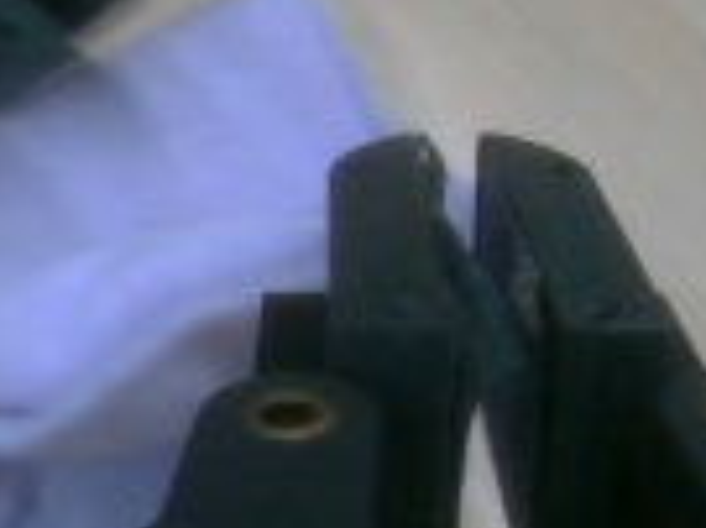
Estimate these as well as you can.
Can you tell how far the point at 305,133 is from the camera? Somewhere near 171 mm.
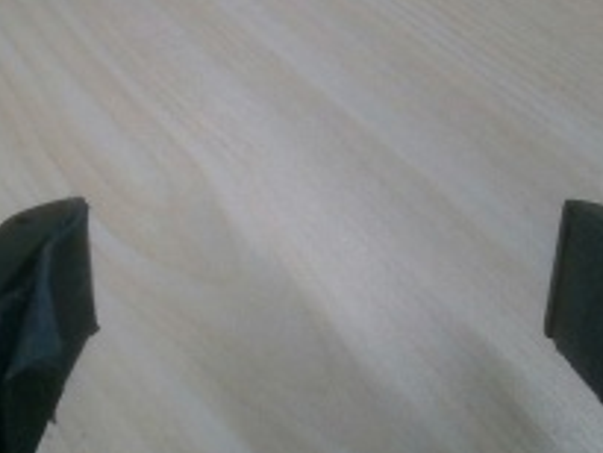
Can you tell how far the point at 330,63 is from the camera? Somewhere near 162 mm.
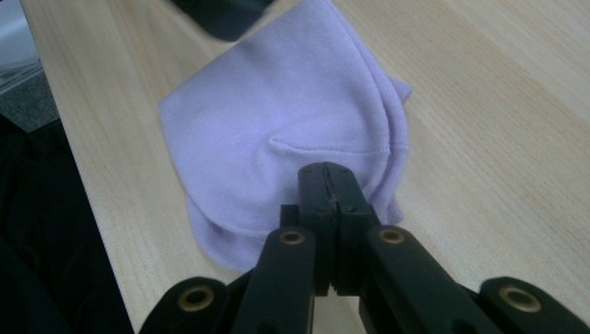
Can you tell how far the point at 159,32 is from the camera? Somewhere near 160 mm.
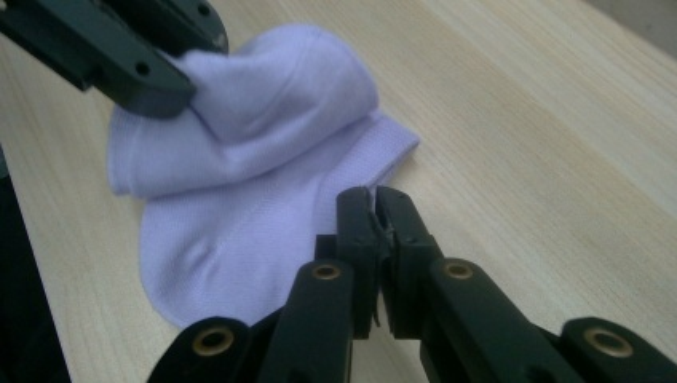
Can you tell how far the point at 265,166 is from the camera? Somewhere near 105 mm.
